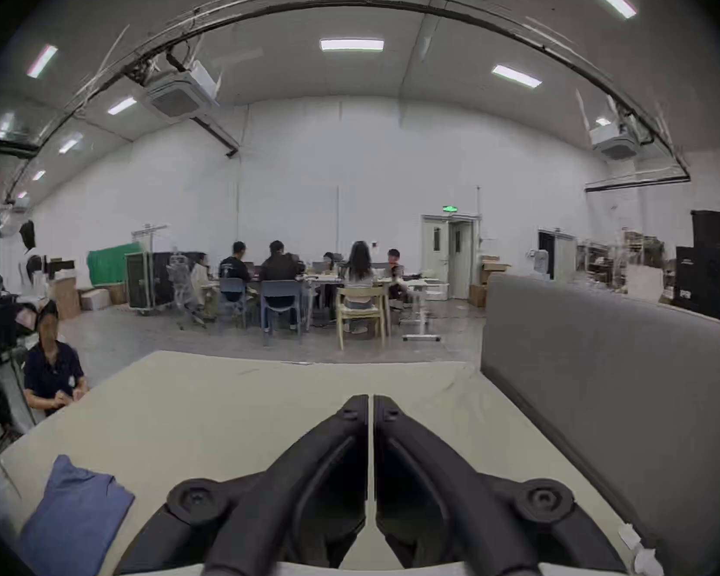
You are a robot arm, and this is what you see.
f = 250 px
Which one is farther, camera-wise: pixel (255, 319) or pixel (221, 184)? Return JSON. Answer: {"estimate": "pixel (221, 184)"}
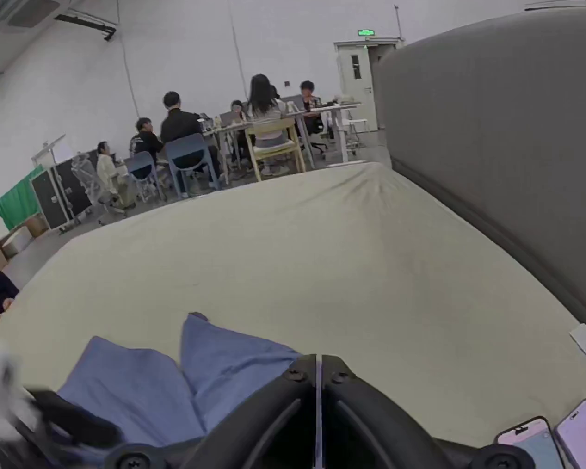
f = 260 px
Which one is farther, camera-wise: pixel (488, 286) or pixel (202, 32)? Return JSON. Answer: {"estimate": "pixel (202, 32)"}
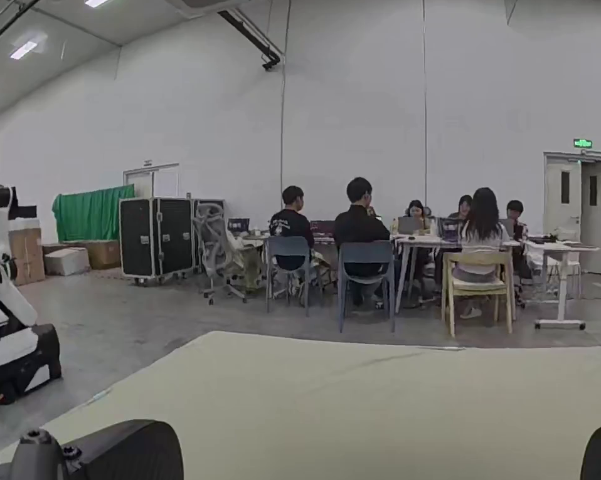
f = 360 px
Which one is farther, camera-wise: pixel (436, 268) or pixel (595, 371)? Return JSON. Answer: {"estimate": "pixel (436, 268)"}
